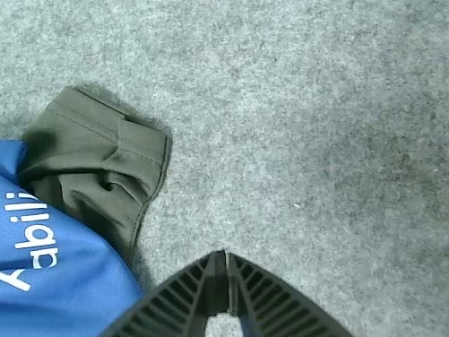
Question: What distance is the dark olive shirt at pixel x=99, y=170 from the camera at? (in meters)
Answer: Roughly 0.22 meters

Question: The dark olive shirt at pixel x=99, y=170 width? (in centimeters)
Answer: Roughly 8 centimeters

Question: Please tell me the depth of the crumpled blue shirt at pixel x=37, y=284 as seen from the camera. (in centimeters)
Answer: Roughly 20 centimeters

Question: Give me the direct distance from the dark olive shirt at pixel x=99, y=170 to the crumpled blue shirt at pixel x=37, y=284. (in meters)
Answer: Roughly 0.07 meters

